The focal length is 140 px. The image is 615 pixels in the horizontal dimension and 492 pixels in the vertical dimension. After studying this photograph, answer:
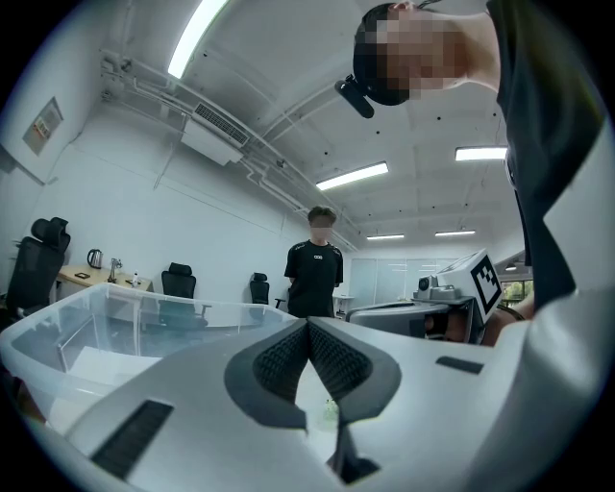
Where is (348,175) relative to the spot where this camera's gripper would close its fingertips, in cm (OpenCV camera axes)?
(61.7, -114.7, 197.6)

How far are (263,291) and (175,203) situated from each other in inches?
86.81

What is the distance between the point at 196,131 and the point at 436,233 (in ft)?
19.33

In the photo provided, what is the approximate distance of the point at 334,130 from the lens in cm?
212.8

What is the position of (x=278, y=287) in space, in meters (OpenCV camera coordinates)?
(-0.700, 0.992, 3.278)

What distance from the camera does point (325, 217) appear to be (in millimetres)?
1098

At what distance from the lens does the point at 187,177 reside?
73.57 inches

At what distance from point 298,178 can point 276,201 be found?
2.544 ft

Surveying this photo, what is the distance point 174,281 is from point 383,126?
4025 mm

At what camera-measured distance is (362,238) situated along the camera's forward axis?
20.156ft

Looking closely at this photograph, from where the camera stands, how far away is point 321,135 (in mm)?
2258

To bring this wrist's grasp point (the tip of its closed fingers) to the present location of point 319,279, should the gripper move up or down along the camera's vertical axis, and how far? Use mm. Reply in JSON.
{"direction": "down", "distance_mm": 208}

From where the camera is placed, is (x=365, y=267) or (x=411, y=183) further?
(x=365, y=267)

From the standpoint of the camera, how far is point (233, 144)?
1802 millimetres

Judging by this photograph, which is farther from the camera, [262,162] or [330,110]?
[262,162]

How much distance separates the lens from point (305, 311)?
1050mm

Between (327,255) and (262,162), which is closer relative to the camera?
(327,255)

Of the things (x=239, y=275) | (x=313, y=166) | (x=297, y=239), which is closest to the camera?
(x=239, y=275)

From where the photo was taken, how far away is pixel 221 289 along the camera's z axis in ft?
7.45

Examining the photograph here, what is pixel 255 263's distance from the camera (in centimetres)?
286.1

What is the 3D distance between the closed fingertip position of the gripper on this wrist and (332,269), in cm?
107.1

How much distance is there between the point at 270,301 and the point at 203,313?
2.84 m

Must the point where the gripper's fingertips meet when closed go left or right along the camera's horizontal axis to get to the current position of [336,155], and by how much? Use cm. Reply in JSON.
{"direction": "right", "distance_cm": 58.4}

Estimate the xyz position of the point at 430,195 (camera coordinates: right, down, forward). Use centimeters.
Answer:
(342.9, -141.0, 326.0)

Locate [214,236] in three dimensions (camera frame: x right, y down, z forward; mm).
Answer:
(-1617, -150, 2260)

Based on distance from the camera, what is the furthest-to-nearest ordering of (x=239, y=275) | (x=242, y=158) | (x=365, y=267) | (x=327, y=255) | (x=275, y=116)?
(x=365, y=267)
(x=239, y=275)
(x=242, y=158)
(x=275, y=116)
(x=327, y=255)

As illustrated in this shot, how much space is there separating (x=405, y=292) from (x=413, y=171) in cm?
392.0
